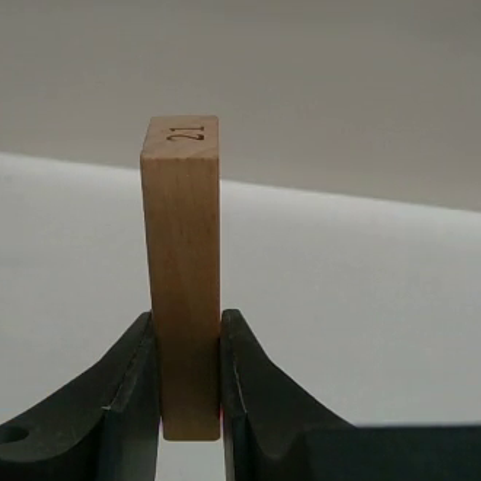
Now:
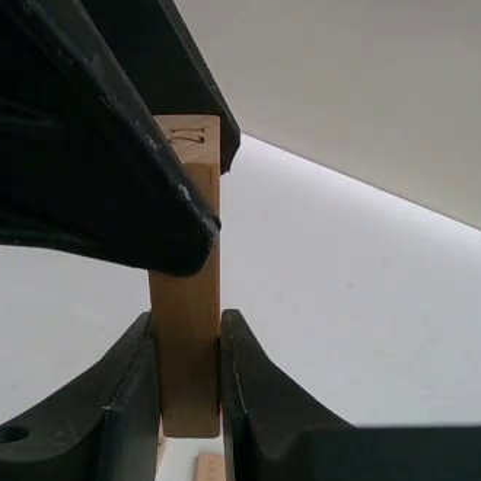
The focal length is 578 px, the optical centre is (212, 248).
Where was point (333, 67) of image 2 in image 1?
[193, 87]
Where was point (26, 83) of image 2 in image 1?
moved
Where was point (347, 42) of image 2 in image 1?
[197, 61]
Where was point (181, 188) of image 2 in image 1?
moved
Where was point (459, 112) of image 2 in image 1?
[324, 98]
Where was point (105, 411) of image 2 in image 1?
on the gripper
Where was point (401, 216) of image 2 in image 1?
[308, 208]
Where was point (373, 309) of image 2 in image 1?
[294, 311]
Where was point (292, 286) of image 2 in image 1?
hidden
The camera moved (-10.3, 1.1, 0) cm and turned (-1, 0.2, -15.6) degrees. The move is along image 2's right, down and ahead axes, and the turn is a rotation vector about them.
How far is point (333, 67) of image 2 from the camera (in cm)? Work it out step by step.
Match in image 1: (193, 87)
Lens distortion: small
With the camera's turn undone = (193, 87) rotated by (1, -0.2, 15.6) degrees = (236, 77)
Disparity in x = 236 − 333 = -97 px
Pixels from centre = 236 − 212 = 24 px
Depth = (focal length × move right − pixels from centre × move ahead) ÷ disparity = (578 × (-10.3) − 24 × 0) ÷ (-97) = (-5953.4 − 0) ÷ (-97) = -5953.4 ÷ (-97) = 61.4 cm
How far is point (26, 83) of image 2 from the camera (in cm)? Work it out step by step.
Match in image 1: it moved, so can't triangulate
Depth by eye ≈ 8.3 cm
